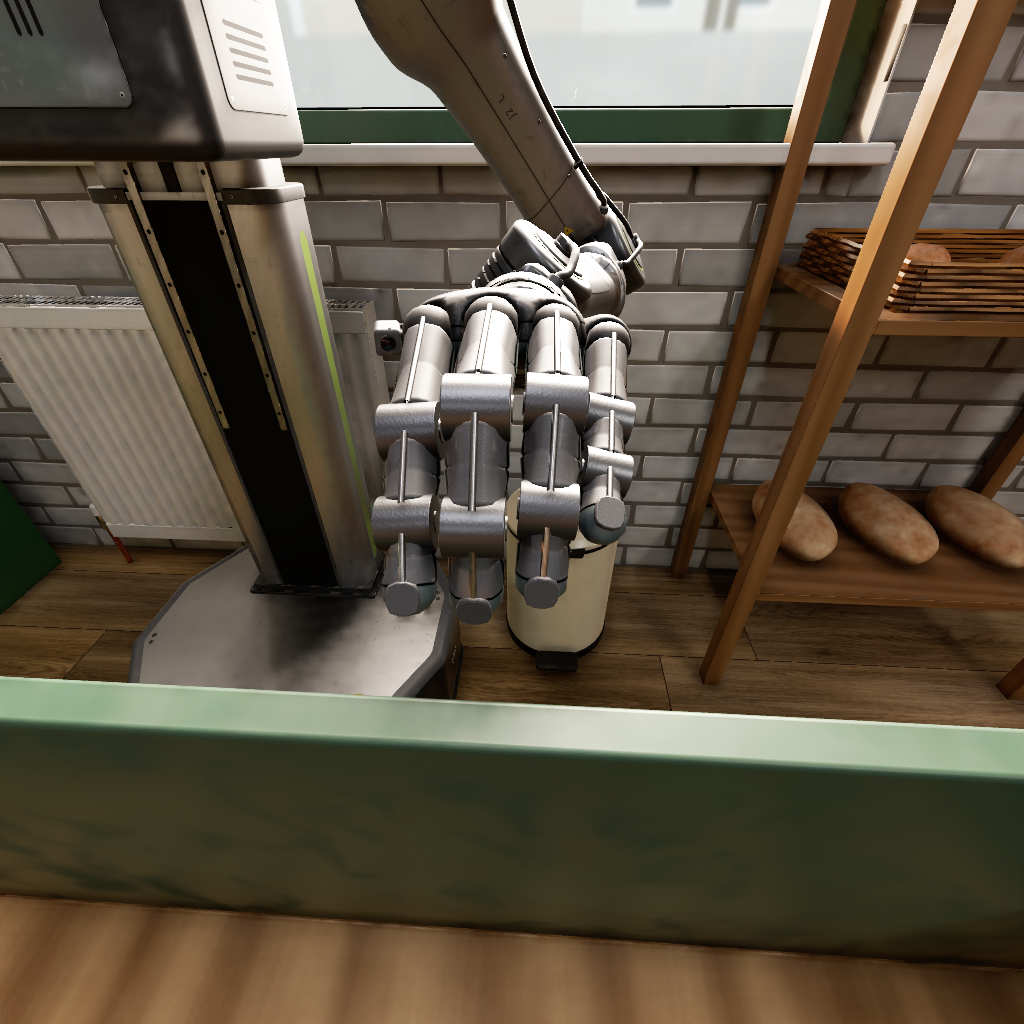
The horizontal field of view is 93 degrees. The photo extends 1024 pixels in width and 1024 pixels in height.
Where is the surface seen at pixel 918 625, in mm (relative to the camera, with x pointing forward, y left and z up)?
(1236, -1035, -289)

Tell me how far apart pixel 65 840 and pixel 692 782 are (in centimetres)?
21.8

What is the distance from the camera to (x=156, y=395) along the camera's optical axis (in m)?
1.06

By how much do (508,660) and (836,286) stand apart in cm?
96.0

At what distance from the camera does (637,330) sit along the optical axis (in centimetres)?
101.3

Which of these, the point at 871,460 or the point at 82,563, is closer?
the point at 871,460

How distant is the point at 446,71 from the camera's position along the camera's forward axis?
429mm

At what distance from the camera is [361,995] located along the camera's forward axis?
19.2 cm

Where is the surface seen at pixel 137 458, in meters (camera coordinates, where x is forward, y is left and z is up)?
(1.156, 0.892, 0.127)

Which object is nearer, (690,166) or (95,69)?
(95,69)

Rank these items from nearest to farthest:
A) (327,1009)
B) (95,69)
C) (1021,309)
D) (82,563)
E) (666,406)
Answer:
(327,1009)
(95,69)
(1021,309)
(666,406)
(82,563)

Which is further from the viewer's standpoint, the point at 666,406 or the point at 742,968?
the point at 666,406

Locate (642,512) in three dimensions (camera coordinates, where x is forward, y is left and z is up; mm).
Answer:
(1294, -348, -1)

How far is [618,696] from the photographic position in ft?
3.54

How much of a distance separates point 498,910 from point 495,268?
352mm

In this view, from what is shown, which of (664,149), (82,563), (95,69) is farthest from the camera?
(82,563)

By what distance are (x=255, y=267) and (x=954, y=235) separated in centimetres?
113.1

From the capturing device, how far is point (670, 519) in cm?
130.2

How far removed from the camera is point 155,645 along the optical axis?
2.868 ft

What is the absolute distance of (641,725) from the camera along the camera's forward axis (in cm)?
12.3

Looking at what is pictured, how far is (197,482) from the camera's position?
3.921ft

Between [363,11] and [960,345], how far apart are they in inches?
47.31

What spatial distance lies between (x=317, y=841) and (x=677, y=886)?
0.12m
